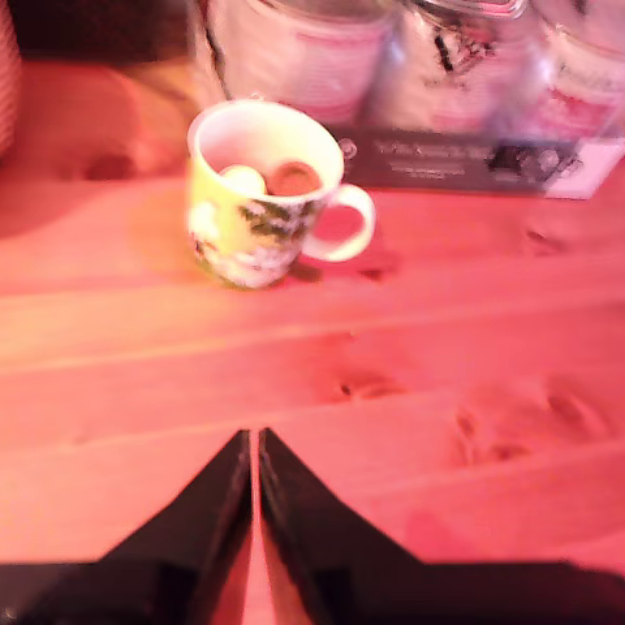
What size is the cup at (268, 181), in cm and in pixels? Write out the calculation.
Actual span ≈ 9.4 cm
Endpoints: (242, 100), (294, 259)
Span in the image = √((294 − 242)² + (259 − 100)²) = 167 px
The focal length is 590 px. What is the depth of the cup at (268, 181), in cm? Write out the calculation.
Distance from the camera = focal length × actual span ÷ span in the image = 590 × 9.4 ÷ 167 = 33.2 cm
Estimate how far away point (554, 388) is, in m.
0.352
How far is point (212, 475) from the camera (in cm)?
10.4
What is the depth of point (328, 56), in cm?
34.6
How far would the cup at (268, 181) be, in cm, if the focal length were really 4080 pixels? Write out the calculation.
Distance from the camera = focal length × actual span ÷ span in the image = 4080 × 9.4 ÷ 167 = 229.7 cm
